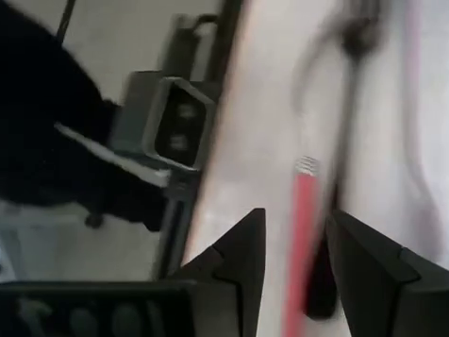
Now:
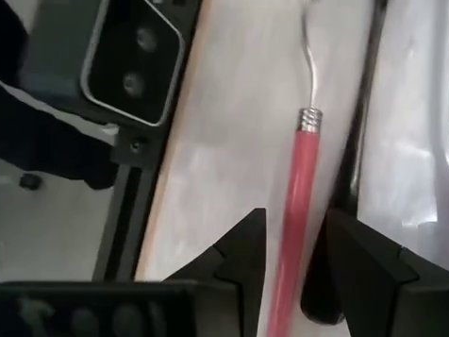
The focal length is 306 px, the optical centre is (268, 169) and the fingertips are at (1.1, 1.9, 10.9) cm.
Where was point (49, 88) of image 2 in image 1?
[126, 147]
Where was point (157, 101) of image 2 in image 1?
[193, 152]
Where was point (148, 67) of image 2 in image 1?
[188, 129]
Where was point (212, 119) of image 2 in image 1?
[234, 165]
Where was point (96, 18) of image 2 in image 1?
[154, 102]
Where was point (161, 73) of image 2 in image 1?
[197, 132]
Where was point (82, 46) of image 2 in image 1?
[146, 120]
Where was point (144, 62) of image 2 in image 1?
[187, 127]
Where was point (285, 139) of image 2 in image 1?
[288, 181]
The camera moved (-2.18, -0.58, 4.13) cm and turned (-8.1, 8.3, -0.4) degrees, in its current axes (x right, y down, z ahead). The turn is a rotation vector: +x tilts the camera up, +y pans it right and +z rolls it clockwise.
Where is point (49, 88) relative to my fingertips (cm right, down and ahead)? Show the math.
Same point in image 1: (126, 147)
Lens distortion: small, but the shift is too small to rely on once the turn is undone
Estimated depth ≈ 9.5 cm
Right of the camera = (x - centre x) · depth / focal length = (49 - 268) · 9.5 / 306 = -6.8 cm
Down from the camera = (y - centre y) · depth / focal length = (88 - 169) · 9.5 / 306 = -2.5 cm
Offset = (right, down, depth) - fingertips = (-6.8, -2.5, 9.5) - (1.1, 1.9, 10.9) = (-7.9, -4.4, -1.4) cm
Between the fingers? no
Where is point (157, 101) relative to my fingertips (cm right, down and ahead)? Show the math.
Same point in image 1: (193, 152)
Lens distortion: small, but the shift is too small to rely on once the turn is undone
Estimated depth ≈ 12.5 cm
Right of the camera = (x - centre x) · depth / focal length = (157 - 268) · 12.5 / 306 = -4.5 cm
Down from the camera = (y - centre y) · depth / focal length = (101 - 169) · 12.5 / 306 = -2.8 cm
Offset = (right, down, depth) - fingertips = (-4.5, -2.8, 12.5) - (1.1, 1.9, 10.9) = (-5.6, -4.7, 1.6) cm
Between the fingers? no
